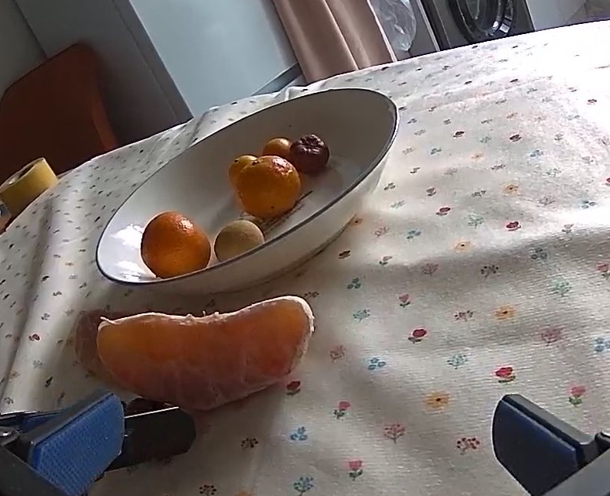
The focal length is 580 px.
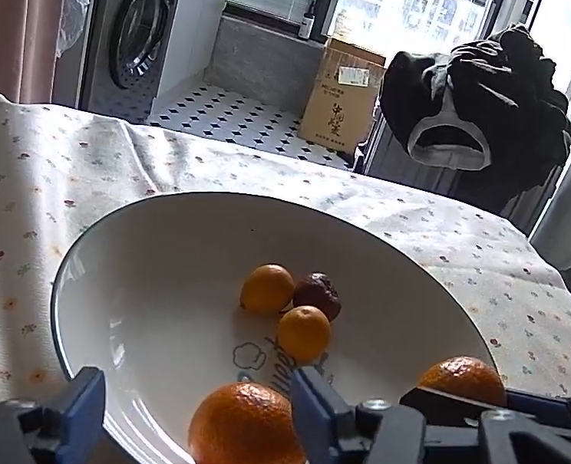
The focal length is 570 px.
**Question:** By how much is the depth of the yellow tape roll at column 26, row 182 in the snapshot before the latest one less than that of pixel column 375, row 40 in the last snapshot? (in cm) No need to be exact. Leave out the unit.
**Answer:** 203

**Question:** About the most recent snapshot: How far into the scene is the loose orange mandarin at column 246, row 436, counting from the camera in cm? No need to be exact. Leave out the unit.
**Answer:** 18

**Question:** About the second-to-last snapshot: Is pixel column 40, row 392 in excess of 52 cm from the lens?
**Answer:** nope

